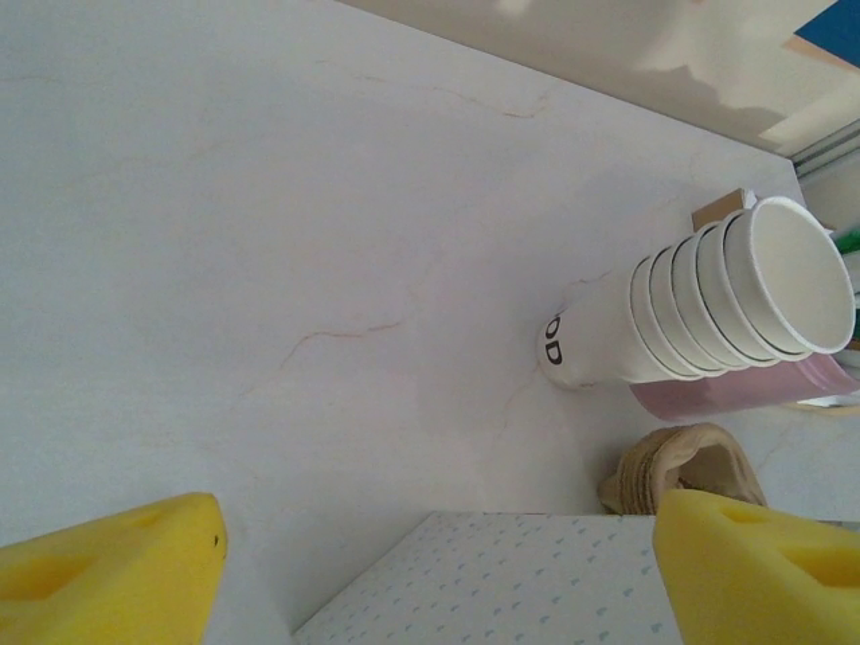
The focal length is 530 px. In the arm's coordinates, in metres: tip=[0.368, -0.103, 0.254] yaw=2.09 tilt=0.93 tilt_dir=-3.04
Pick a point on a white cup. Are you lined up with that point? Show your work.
White cup: at (789, 281)
Spot straight below the gripper: (235, 529)
Offset right in the image ≈ 0.257 m
Offset up in the image ≈ 0.127 m
Image right, in the arm's axes = (cos(yaw), sin(yaw)) = (cos(2.09), sin(2.09)) = (-0.496, 0.868)
Image up, in the arm's axes = (-sin(yaw), cos(yaw)) = (-0.868, -0.496)
Move = offset right × image right + offset up × image up = 0.257 × (-0.496, 0.868) + 0.127 × (-0.868, -0.496) = (-0.238, 0.160) m
Goal = tip + move = (0.368, -0.103) + (-0.238, 0.160) = (0.130, 0.057) m
Distance to move = √((-0.238)² + 0.160²) = 0.287 m
Lined up (within 0.02 m)? 0.287 ≥ 0.02, so no
